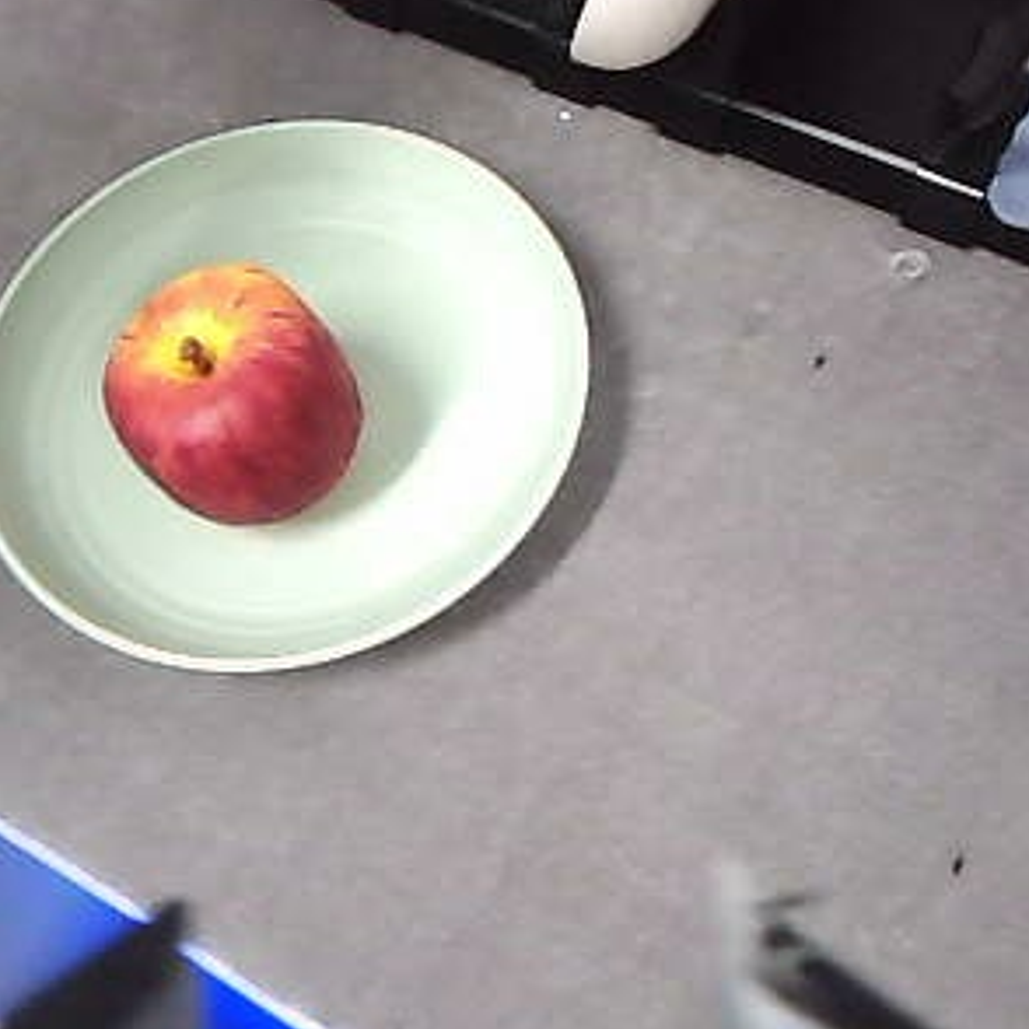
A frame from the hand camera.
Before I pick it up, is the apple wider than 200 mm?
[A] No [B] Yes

A

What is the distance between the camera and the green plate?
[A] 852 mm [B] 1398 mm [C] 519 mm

C

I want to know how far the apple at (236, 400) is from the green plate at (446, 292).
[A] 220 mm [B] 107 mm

B

